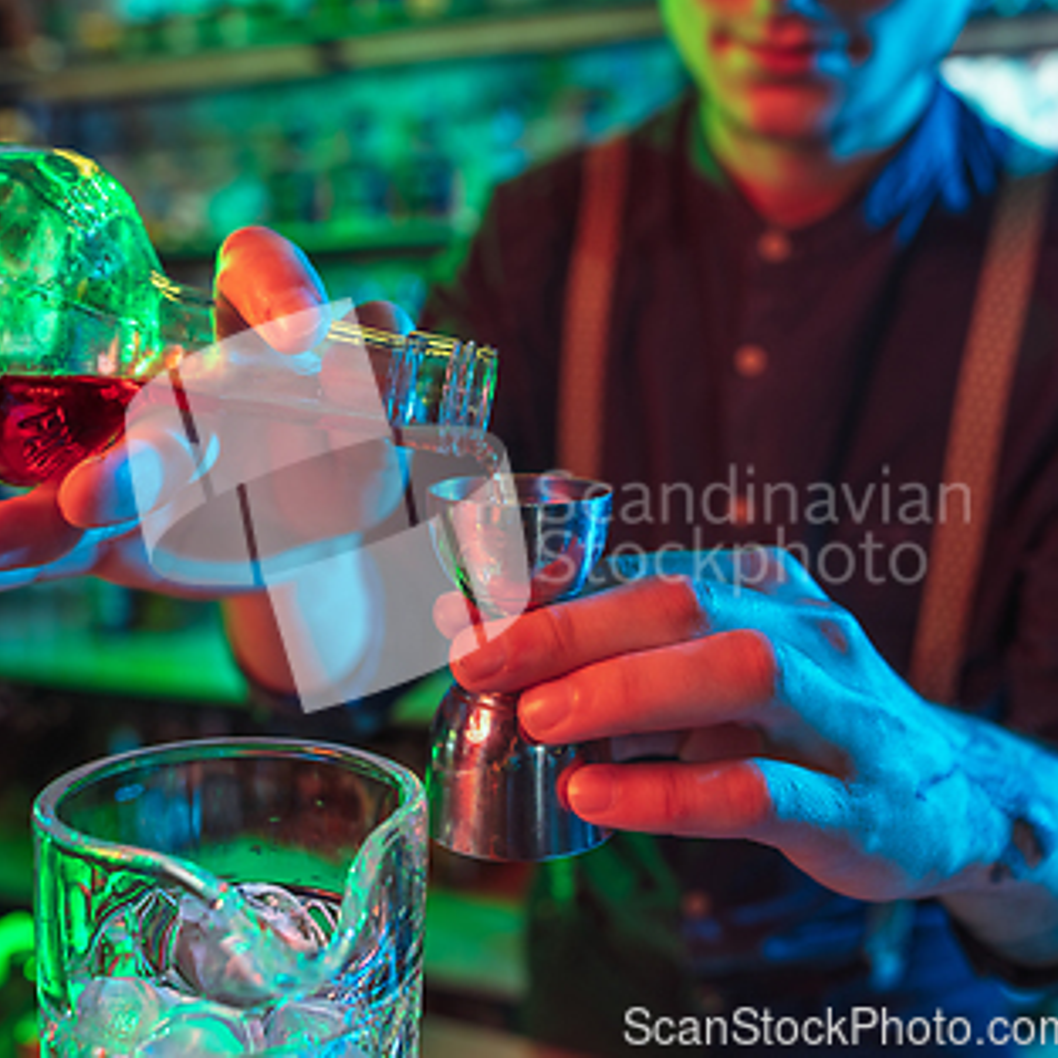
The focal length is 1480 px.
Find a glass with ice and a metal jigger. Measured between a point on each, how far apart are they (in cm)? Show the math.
Glass with ice: at (231, 904), depth ~ 30.2 cm
Metal jigger: at (485, 731), depth ~ 36.8 cm
Gap across the image ~ 5.7 cm
Depth gap = 36.8 - 30.2 = 6.6 cm
Distance = sqrt(gap across the image**2 + depth gap**2) = sqrt(5.7**2 + 6.6**2) = 8.7 cm
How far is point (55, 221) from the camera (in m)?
0.417
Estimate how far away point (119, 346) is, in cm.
42.6
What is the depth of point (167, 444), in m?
0.411
